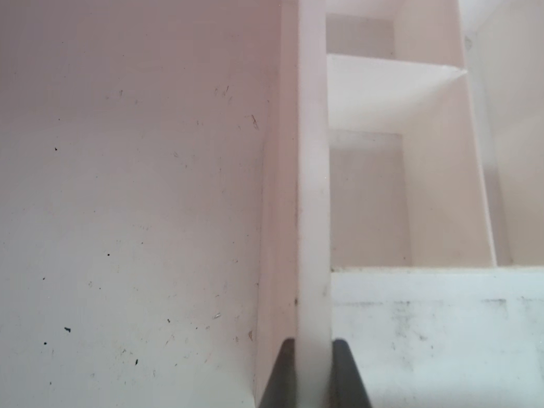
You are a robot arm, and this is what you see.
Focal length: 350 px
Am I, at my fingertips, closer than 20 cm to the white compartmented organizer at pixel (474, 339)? Yes.
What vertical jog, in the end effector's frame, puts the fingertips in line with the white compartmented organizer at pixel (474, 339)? 4.2 cm down.
